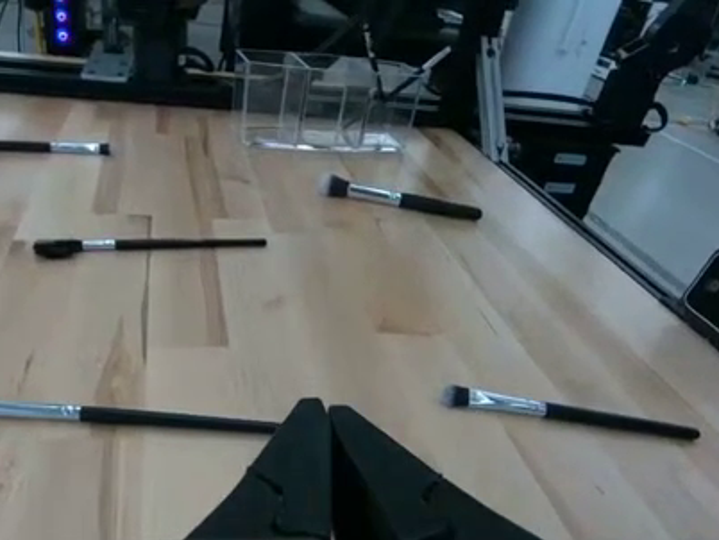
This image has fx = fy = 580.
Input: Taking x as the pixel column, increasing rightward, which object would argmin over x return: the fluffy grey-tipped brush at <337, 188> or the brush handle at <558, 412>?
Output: The fluffy grey-tipped brush
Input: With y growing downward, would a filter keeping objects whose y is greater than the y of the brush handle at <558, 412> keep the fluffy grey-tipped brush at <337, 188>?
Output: No
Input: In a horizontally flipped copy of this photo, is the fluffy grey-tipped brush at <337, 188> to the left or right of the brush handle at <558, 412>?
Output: Right
